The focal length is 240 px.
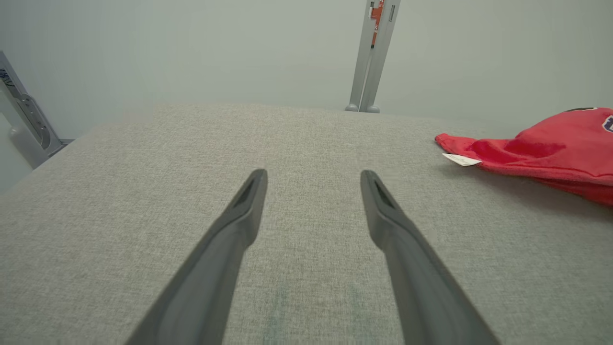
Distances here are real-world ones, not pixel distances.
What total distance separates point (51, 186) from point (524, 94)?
1067mm

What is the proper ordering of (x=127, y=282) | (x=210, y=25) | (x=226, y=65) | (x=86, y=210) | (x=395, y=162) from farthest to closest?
1. (x=226, y=65)
2. (x=210, y=25)
3. (x=395, y=162)
4. (x=86, y=210)
5. (x=127, y=282)

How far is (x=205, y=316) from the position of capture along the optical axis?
5.6cm

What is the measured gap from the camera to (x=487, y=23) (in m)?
0.573

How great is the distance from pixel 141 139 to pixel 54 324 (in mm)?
210

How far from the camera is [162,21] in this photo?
0.577 metres

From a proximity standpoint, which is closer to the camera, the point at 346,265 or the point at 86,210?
the point at 346,265

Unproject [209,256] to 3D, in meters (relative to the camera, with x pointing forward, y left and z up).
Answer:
(0.065, 0.027, -0.026)

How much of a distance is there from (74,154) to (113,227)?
16.0cm

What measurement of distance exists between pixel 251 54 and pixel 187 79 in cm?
20.5

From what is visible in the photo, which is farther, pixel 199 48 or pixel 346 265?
pixel 199 48

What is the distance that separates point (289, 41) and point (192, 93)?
32.6cm

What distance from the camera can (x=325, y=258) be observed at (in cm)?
17.5

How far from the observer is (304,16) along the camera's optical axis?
57.4cm

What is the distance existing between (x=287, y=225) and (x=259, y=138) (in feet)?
0.453

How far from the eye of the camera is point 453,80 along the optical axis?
66.7cm

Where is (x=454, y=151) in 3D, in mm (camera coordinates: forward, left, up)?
(281, -181, 15)

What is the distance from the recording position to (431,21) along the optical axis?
57.7 cm

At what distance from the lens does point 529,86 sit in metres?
0.672

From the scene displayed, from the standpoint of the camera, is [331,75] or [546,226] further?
[331,75]

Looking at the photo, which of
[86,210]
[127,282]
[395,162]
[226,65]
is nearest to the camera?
[127,282]

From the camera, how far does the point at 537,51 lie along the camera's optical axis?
60.9cm

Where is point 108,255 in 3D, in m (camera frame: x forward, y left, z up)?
(0.170, 0.149, -0.069)
